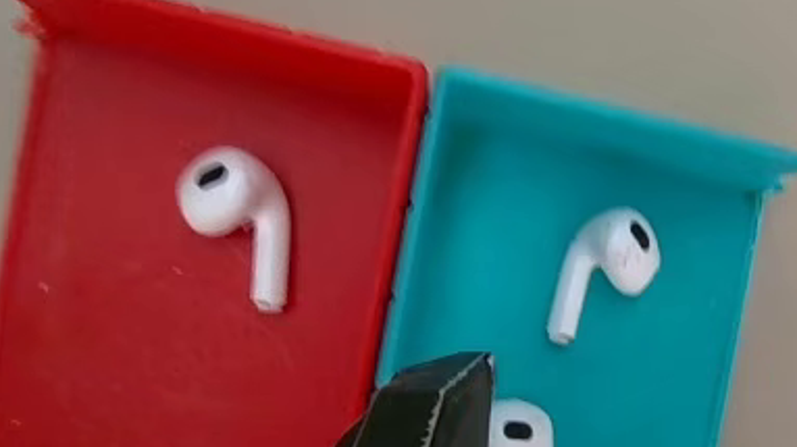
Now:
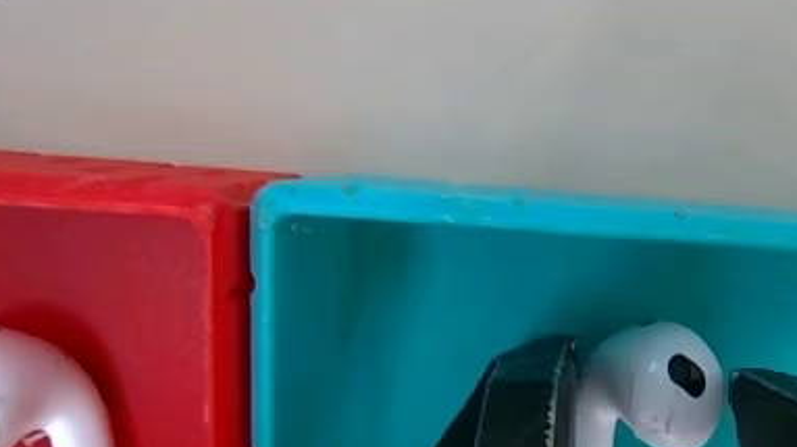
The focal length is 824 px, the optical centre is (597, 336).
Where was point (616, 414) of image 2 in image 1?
[594, 260]
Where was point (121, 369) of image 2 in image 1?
[303, 198]
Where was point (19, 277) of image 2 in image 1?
[259, 135]
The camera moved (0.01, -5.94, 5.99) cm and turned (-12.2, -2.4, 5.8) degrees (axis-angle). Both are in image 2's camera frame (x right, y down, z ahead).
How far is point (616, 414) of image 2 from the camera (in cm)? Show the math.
Same point in image 1: (594, 260)
Lens distortion: small
Corrected for the turn = (594, 260) rotated by (12.2, 2.4, -5.8) degrees = (612, 76)
Disparity in y = 76 - 414 = -338 px
Pixels from centre = 76 - 336 = -260 px
Depth = (focal length * move down - pixels from centre * move ahead) / disparity = (824 * (-5.94) - (-260) * 5.99) / (-338) = (-4894.56 - (-1557.4)) / (-338) = -3337.16 / (-338) = 9.9 cm
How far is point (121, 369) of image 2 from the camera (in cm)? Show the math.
Same point in image 1: (303, 198)
Lens distortion: small
Corrected for the turn = (303, 198) rotated by (12.2, 2.4, -5.8) degrees = (304, 43)
Disparity in y = 43 - 369 = -326 px
Pixels from centre = 43 - 336 = -293 px
Depth = (focal length * move down - pixels from centre * move ahead) / disparity = (824 * (-5.94) - (-293) * 5.99) / (-326) = (-4894.56 - (-1755.07)) / (-326) = -3139.49 / (-326) = 9.6 cm
